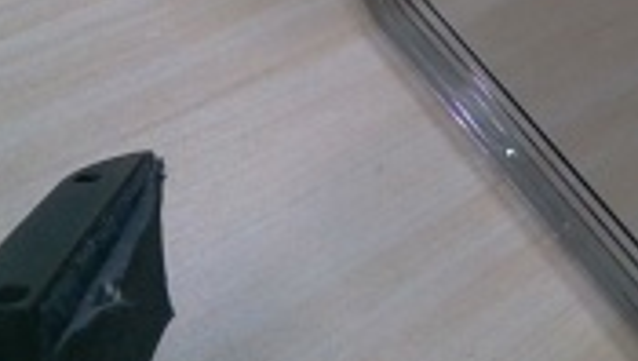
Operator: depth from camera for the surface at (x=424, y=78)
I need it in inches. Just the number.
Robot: 7.2
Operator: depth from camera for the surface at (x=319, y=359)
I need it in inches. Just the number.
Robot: 5.7
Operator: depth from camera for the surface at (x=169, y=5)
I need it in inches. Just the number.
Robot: 6.8
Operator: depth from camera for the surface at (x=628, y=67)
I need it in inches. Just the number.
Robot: 8.0
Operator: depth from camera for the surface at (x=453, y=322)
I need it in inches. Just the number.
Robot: 6.1
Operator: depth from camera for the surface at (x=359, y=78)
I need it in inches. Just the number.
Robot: 7.0
